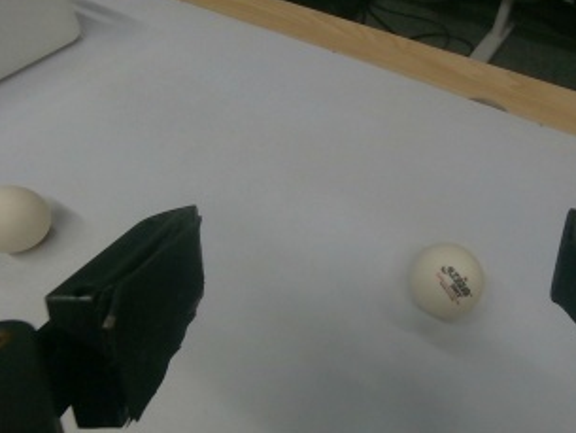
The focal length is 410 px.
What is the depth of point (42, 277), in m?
0.242
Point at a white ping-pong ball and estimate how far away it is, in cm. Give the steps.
Pixel: (10, 218)
Opposite edges: (8, 186), (8, 252)
Size in pixels = 252 - 186 = 66 px
Actual size ≈ 3.8 cm
Distance from the camera = focal length * actual size / size in pixels = 410 * 3.8 / 66 = 23.6 cm
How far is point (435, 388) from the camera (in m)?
0.210
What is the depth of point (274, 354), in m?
0.219
